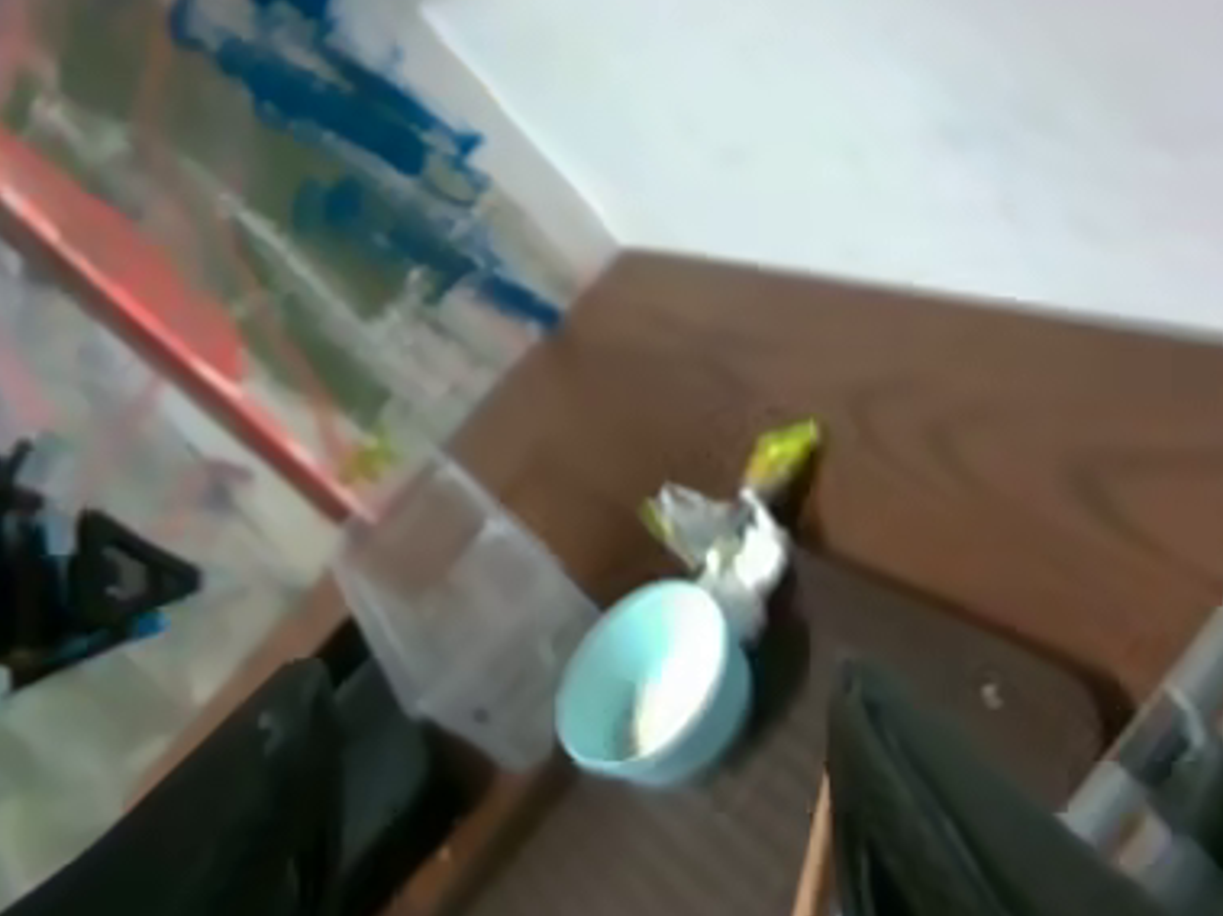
Q: Am I right that the small round light-blue plastic cup is wider than 30 cm?
A: No.
